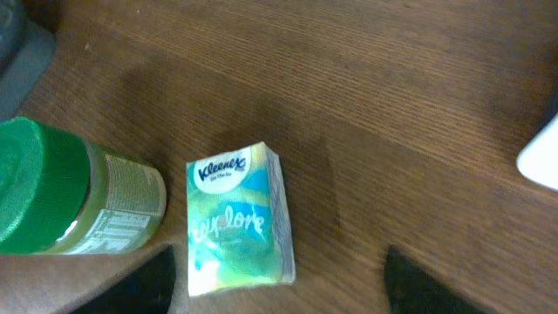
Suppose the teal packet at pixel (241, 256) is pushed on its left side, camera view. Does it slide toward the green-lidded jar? no
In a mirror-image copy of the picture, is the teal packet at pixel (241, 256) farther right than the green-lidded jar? no
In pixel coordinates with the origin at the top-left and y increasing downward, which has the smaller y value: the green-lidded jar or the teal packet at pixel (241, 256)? the green-lidded jar
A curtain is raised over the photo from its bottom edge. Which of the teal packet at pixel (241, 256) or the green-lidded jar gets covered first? the teal packet
